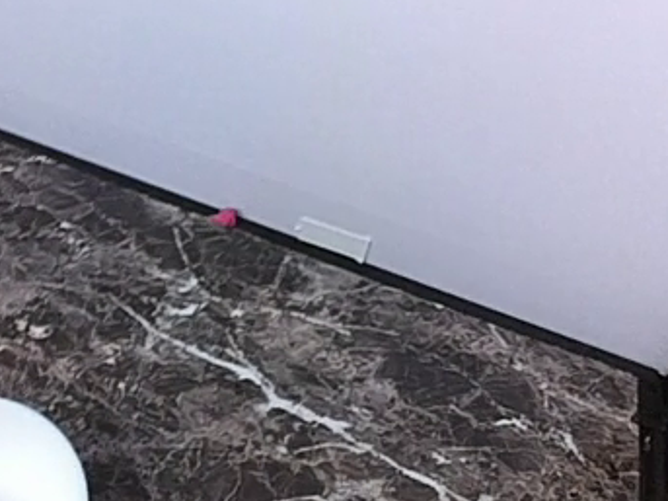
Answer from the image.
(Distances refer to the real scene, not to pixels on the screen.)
The Euclidean distance from point (x=608, y=308) to point (x=300, y=490) measures 0.315 metres.
Relative to the camera, point (x=585, y=195) sits at a depth of 0.491 metres.
Out of point (x=269, y=375) and point (x=240, y=114), the one further from the camera is point (x=240, y=114).
Of point (x=300, y=490) and point (x=372, y=334), the shallower in depth is point (x=300, y=490).
The photo places point (x=608, y=308) at a depth of 0.548 metres.
The distance from the camera to point (x=517, y=98) is 0.460 metres.
The direct distance between point (x=269, y=375) and point (x=240, y=114) works out to 0.211 metres.
